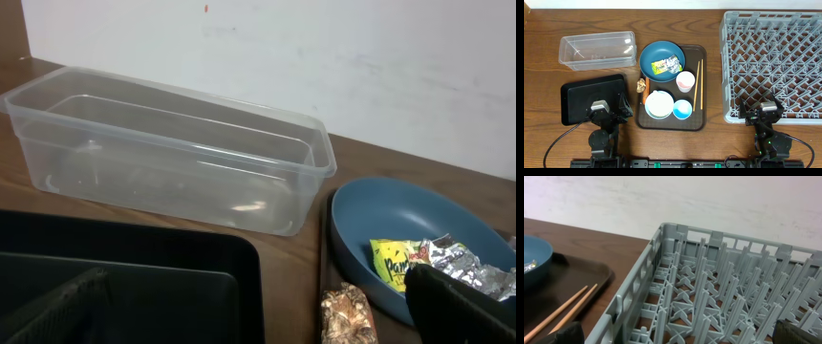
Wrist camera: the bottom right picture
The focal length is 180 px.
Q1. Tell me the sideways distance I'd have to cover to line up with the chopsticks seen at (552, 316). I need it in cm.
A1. 20.0 cm to the left

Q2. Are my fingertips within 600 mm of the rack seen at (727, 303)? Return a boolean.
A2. true

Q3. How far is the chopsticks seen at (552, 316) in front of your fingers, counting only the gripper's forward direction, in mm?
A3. around 157 mm

